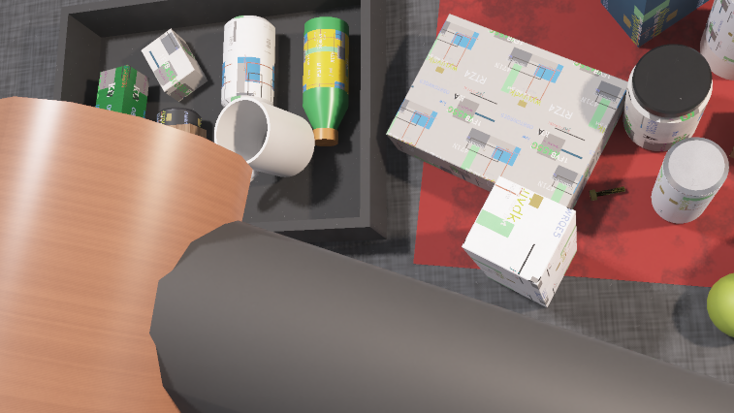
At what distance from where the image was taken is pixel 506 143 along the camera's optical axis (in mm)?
813

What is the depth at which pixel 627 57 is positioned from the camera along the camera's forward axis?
864 mm

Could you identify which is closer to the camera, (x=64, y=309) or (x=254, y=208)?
(x=64, y=309)

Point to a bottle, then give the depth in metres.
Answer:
(326, 77), 0.892 metres

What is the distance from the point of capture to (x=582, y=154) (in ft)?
2.595

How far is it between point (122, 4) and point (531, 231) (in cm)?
59.7

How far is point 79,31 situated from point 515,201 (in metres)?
0.636

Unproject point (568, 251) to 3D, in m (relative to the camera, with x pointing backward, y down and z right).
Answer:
(-0.753, 0.043, 0.191)

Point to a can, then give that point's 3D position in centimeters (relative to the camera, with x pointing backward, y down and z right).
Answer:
(688, 179), at (-69.2, -2.3, 27.9)

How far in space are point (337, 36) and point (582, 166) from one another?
0.315 meters

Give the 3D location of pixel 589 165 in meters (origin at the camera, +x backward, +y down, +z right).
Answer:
(-0.795, -0.041, 0.221)

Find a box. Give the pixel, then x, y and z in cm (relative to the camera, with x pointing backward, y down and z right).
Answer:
(523,240), at (-64.8, 2.8, 12.7)

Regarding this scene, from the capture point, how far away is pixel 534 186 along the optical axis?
796 mm

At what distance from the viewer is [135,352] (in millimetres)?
215

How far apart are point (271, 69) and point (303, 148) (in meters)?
0.122

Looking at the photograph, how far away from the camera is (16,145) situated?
217mm

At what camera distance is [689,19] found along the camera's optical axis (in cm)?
85.5

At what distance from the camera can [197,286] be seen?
221mm

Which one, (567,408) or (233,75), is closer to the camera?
(567,408)
